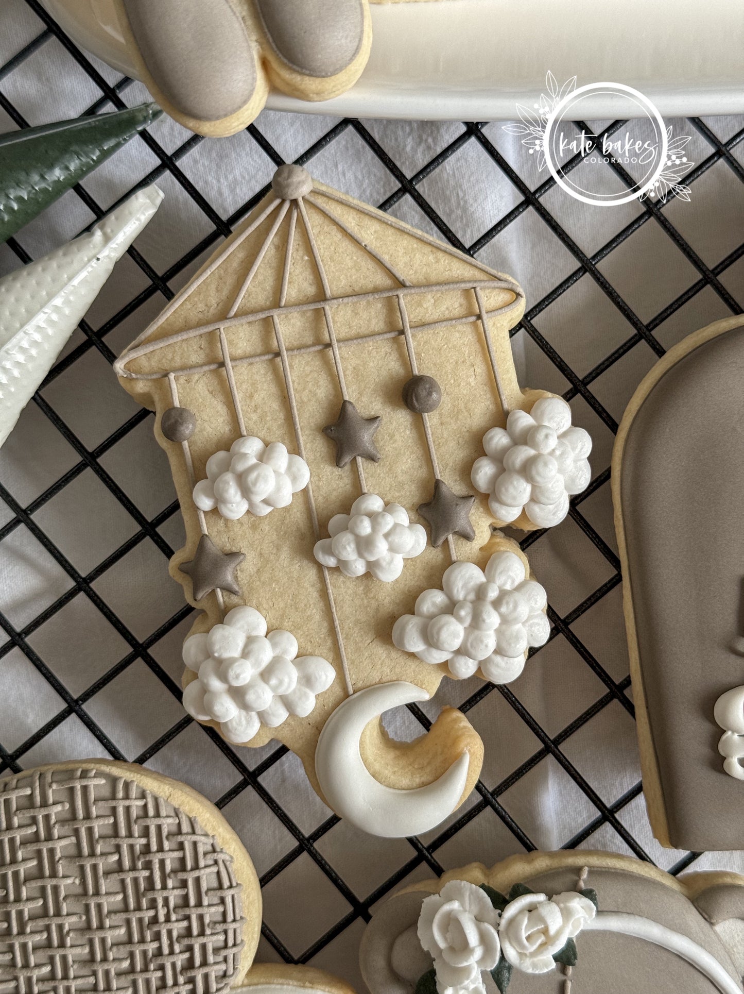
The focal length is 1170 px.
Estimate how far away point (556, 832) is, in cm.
21.0
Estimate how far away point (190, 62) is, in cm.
17.0
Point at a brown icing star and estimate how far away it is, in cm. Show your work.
Location: (448, 514)
Edges: (434, 481), (468, 541)
Size in the image = √((468 - 434)² + (541 - 481)²) = 69 px
Physical size ≈ 1.1 cm
Distance from the camera = focal length × physical size / size in the image = 1170 × 1.1 / 69 = 18.7 cm
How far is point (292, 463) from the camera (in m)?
0.188
